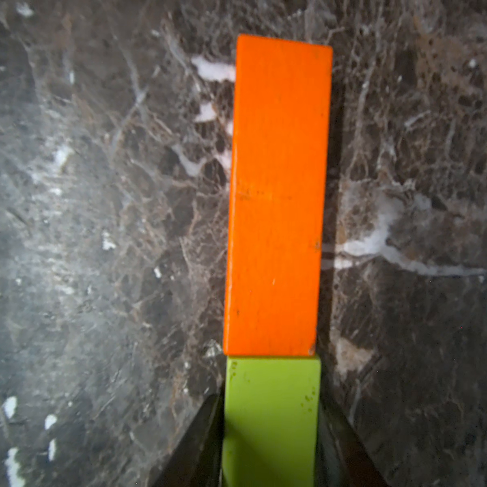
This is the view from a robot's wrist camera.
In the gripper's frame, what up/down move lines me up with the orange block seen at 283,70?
96 mm up
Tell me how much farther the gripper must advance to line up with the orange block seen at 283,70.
32 mm
